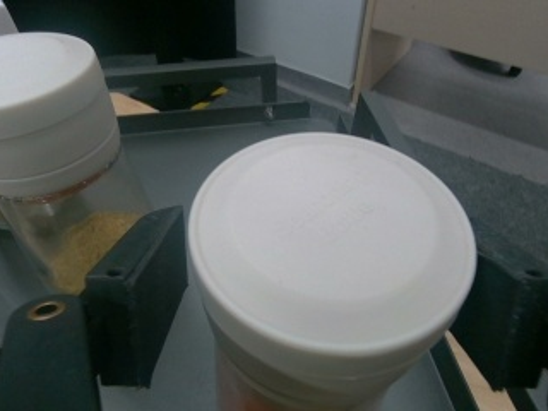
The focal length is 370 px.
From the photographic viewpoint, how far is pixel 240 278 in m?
0.059

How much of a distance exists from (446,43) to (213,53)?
2.844 ft

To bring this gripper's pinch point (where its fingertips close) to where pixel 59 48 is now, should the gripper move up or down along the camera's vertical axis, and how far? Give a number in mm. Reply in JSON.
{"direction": "up", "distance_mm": 63}

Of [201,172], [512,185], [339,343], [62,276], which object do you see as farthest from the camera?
[512,185]

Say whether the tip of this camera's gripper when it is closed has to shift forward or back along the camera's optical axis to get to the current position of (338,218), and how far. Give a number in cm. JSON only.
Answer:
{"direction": "back", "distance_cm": 4.4}

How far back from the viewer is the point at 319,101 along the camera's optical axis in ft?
5.704

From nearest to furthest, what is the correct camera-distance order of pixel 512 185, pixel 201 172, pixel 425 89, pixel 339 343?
pixel 339 343 → pixel 201 172 → pixel 512 185 → pixel 425 89

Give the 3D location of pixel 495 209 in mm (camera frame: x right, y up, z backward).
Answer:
(745, -15, -1254)

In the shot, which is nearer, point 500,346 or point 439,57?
point 500,346

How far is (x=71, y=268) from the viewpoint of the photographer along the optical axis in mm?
156

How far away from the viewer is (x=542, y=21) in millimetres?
1116

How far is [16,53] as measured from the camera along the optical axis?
0.424 feet

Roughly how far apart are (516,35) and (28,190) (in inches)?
57.05

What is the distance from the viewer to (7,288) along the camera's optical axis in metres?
0.223

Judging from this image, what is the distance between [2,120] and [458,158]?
1551 mm

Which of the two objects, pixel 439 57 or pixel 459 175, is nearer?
pixel 459 175

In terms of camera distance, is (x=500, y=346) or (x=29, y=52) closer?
(x=500, y=346)

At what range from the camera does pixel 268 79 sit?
1.006 feet

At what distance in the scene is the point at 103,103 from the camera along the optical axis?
0.438 feet

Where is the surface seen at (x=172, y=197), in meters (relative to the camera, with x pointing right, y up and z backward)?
(-0.077, 0.006, -0.283)

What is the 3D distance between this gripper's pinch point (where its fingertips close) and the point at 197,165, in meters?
0.211

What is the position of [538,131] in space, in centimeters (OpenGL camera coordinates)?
(109.6, 30.9, -154.4)

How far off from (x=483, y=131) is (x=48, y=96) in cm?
174.1

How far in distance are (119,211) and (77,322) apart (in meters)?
0.099

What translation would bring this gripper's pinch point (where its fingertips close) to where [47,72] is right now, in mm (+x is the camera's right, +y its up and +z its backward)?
(-82, 50, -8)

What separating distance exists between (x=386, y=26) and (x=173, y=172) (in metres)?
1.343

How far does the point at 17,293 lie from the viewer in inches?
8.70
